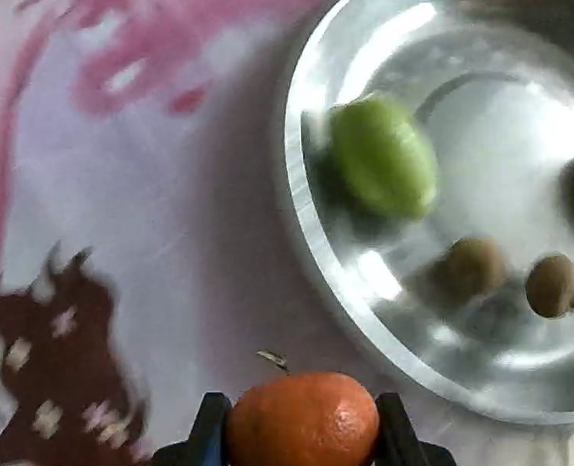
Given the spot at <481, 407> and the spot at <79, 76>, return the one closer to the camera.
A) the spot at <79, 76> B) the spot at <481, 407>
B) the spot at <481, 407>
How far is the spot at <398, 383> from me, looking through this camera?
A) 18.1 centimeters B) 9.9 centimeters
A) 18.1 centimeters
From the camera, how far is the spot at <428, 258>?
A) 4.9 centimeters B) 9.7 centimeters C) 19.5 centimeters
C) 19.5 centimeters
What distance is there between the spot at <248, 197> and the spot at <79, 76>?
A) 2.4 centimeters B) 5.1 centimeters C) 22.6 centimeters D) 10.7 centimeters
D) 10.7 centimeters
